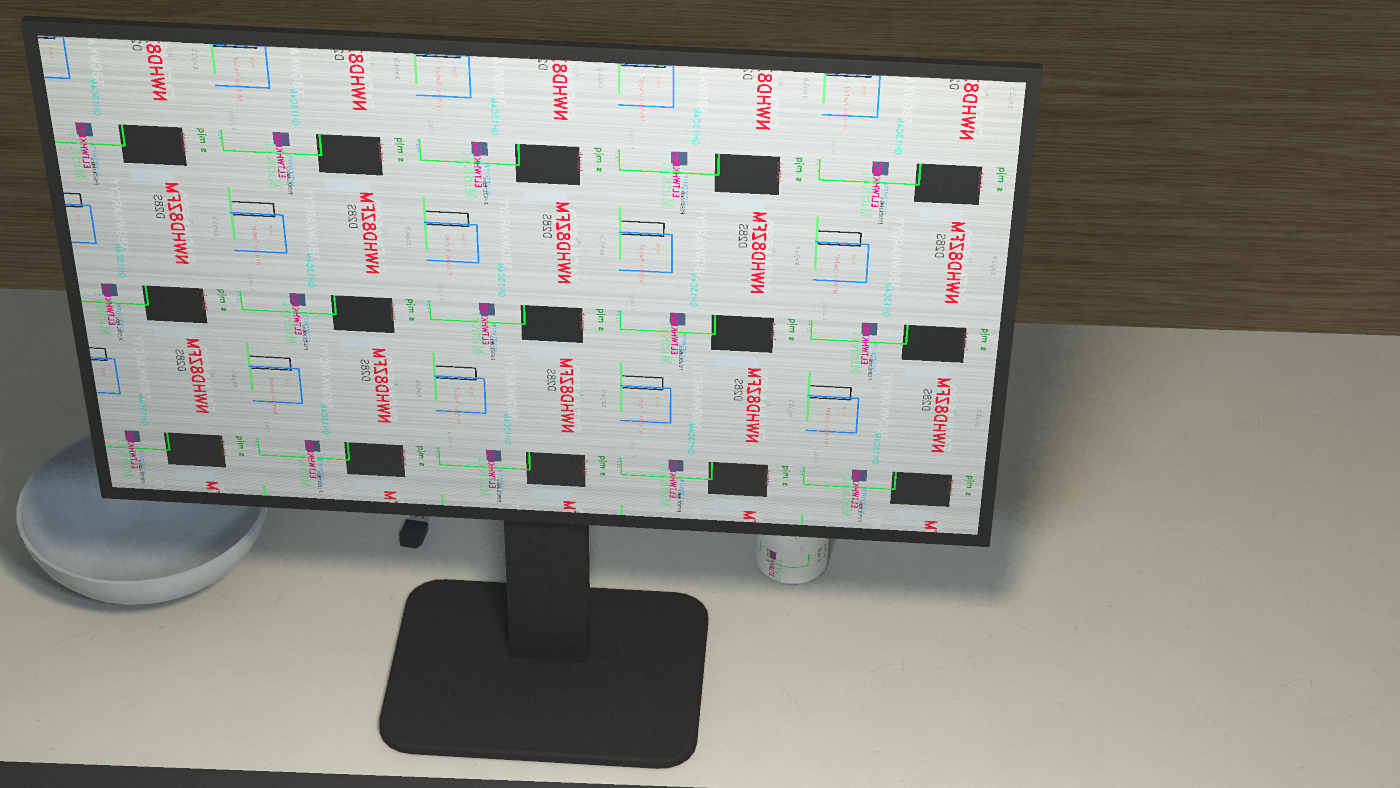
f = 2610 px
* **depth excess of the bowl seen at (126,534) over the monitor seen at (540,319) (metres):** 0.31
* **depth excess of the surface at (253,15) over the surface at (866,538) (metres):** 2.33
* **depth excess of the plug seen at (414,531) over the surface at (714,406) (metres):** 0.27
* **depth excess of the surface at (1243,16) over the surface at (484,649) (metres):** 2.26
* **camera range to the surface at (1245,620) (metres):** 1.90
* **distance from the surface at (484,649) to the plug seen at (414,531) (metres):** 0.14
